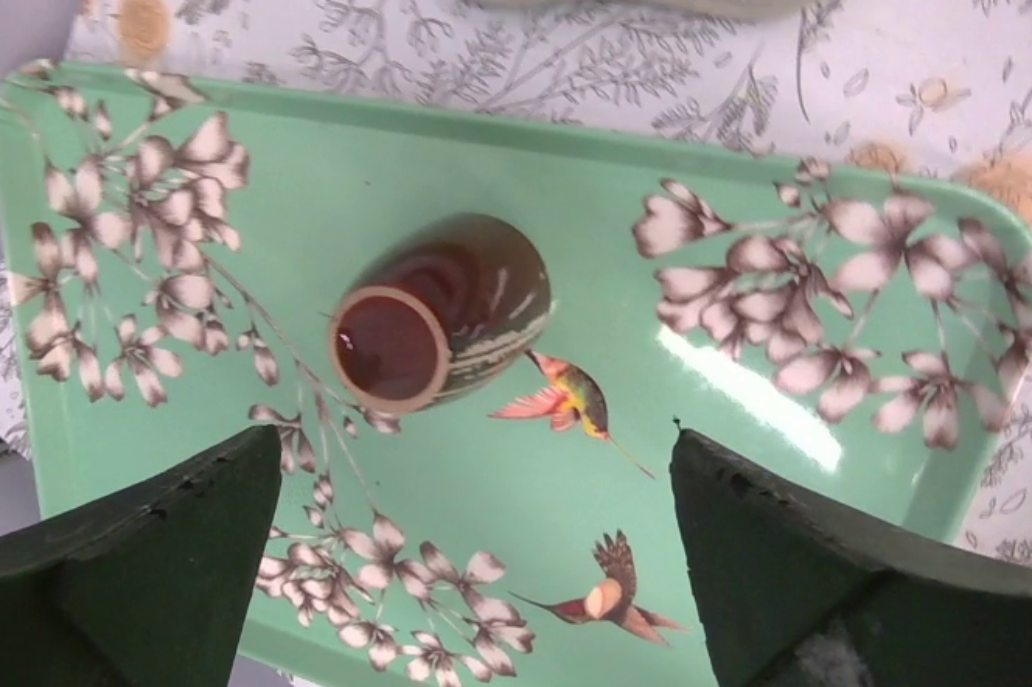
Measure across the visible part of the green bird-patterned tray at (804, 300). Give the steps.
Physical span ≈ 45.5 cm
Edges: (25, 362), (974, 486)
Span in the image = √((974 − 25)² + (486 − 362)²) = 957 px
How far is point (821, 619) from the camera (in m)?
0.083
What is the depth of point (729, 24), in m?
0.231
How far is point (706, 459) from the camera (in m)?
0.125
